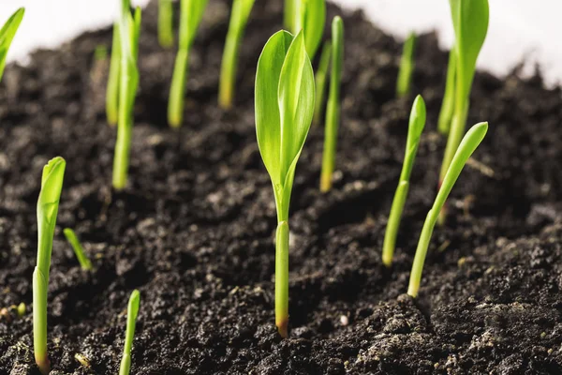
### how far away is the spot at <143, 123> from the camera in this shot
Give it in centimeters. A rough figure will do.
43

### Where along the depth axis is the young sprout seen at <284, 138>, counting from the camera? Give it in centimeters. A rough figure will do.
28

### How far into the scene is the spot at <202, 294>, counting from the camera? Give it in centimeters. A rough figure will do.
33

